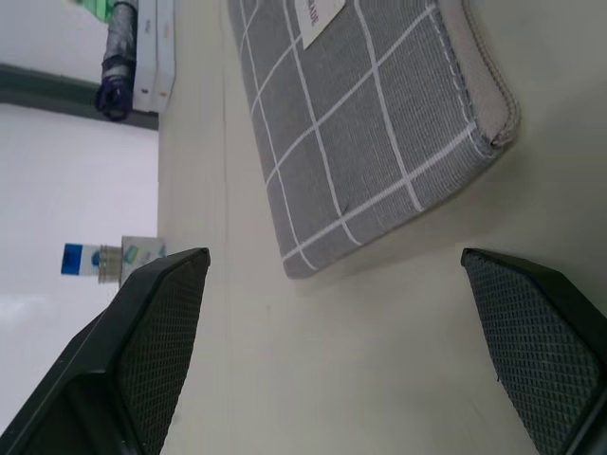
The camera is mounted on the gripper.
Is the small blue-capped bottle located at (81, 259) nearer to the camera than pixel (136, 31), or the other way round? small blue-capped bottle located at (81, 259)
